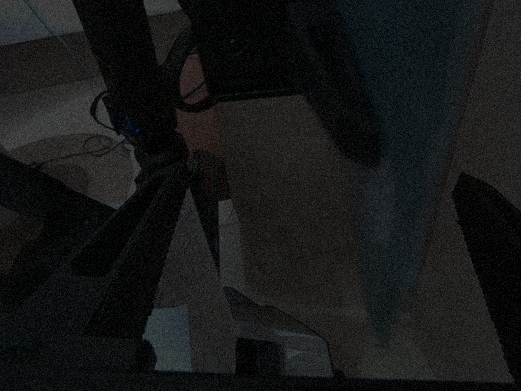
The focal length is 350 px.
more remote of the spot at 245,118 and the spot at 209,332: the spot at 245,118
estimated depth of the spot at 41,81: 209.5 cm
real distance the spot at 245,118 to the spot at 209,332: 47.1 cm
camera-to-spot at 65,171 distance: 161.3 cm
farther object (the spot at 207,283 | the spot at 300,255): the spot at 300,255
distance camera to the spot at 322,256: 105.6 cm
